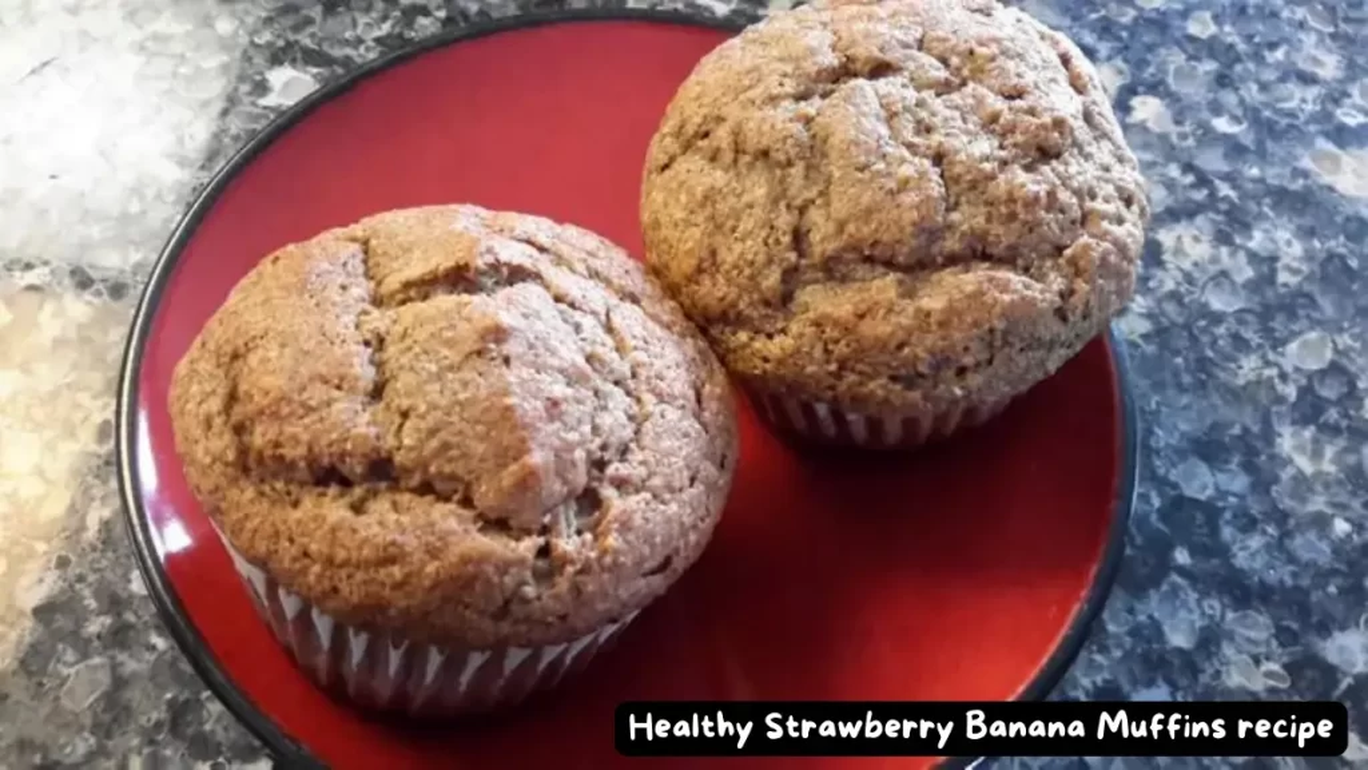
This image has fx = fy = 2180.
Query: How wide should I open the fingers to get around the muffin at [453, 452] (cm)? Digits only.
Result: 8.0
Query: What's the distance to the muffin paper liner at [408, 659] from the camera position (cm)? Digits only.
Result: 31.6
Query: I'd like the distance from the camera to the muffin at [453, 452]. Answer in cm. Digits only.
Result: 30.4
